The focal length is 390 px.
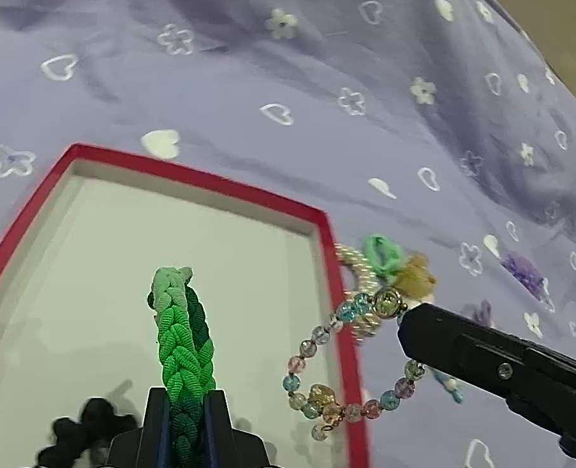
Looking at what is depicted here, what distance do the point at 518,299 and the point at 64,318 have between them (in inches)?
20.72

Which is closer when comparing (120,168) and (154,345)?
(154,345)

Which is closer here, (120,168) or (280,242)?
(120,168)

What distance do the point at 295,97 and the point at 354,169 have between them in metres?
0.120

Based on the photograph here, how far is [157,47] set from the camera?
1.302 ft

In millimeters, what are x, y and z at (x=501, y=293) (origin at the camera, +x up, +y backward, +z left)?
(-61, -454, -282)

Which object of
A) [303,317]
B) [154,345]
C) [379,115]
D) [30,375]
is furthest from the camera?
[379,115]

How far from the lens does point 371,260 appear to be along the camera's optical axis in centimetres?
35.3

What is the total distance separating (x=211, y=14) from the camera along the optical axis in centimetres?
42.4

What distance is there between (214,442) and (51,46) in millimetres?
426

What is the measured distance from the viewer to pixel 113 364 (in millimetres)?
181

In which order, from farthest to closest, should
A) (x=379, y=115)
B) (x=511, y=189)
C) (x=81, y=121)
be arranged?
(x=511, y=189), (x=379, y=115), (x=81, y=121)

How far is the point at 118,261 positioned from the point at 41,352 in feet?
0.272

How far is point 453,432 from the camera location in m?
0.256

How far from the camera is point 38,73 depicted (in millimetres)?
318

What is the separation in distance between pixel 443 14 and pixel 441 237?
14.65 inches

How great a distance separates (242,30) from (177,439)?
0.469 meters

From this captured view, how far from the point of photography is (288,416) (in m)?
0.205

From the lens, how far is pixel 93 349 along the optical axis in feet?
0.596

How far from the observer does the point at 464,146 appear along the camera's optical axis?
1.994 feet

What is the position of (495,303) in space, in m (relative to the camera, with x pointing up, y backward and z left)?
(-0.070, -0.428, -0.258)

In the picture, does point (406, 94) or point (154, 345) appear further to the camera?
point (406, 94)

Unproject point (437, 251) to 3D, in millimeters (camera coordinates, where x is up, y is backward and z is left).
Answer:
(-14, -424, -170)
